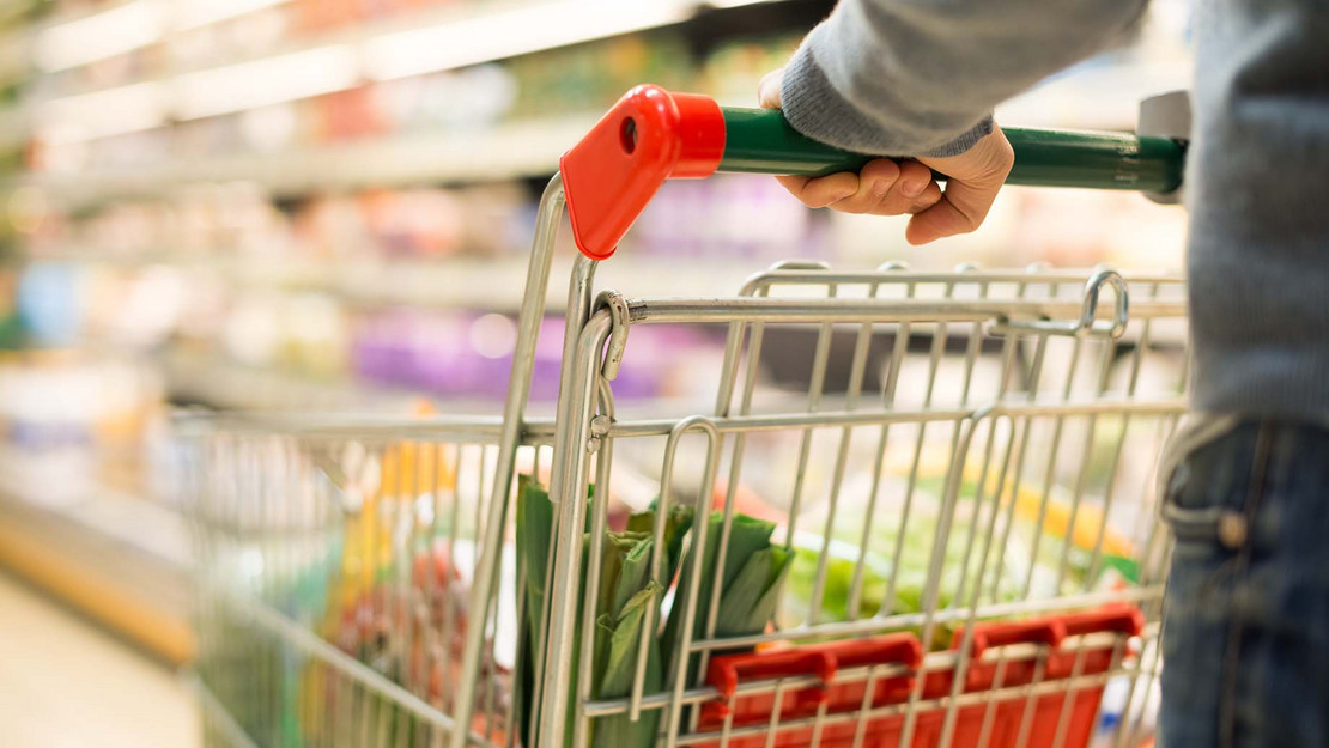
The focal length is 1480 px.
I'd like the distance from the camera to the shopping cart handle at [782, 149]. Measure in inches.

about 27 in

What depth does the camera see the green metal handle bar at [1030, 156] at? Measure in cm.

about 77 cm

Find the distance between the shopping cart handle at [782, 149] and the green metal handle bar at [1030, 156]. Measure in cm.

about 16 cm

